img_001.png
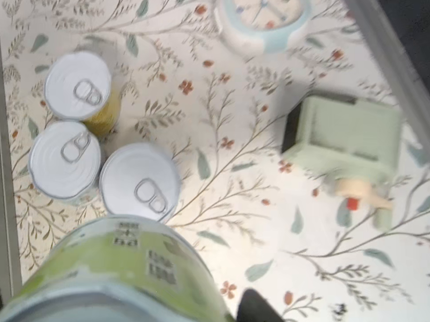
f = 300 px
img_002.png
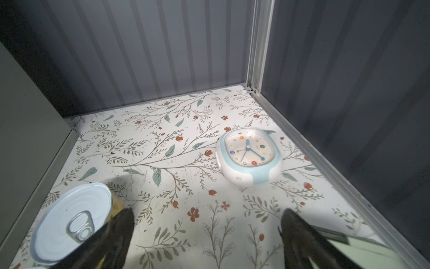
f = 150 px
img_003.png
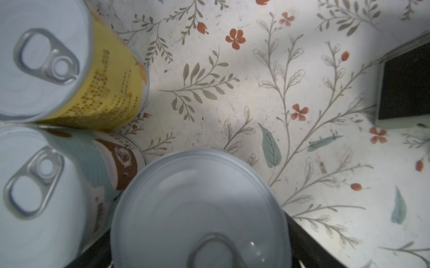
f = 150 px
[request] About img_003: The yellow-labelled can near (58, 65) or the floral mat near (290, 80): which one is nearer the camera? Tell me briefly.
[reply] The yellow-labelled can, I think.
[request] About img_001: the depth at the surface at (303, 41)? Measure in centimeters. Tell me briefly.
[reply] Close to 40.0 cm.
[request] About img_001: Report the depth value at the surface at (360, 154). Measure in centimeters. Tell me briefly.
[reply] 31.5 cm or so.
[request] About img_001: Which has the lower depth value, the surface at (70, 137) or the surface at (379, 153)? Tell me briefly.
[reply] The surface at (70, 137) is the nearer one.
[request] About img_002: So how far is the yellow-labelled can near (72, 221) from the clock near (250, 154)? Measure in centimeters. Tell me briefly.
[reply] Best guess: 23.3 cm.
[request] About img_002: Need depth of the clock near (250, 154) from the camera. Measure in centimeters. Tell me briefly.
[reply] Roughly 24.4 cm from the viewpoint.
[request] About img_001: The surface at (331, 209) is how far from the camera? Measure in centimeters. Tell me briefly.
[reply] It's roughly 35.8 cm from the lens.
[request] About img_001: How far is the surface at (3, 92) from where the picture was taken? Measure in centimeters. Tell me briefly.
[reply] 32.5 cm, roughly.
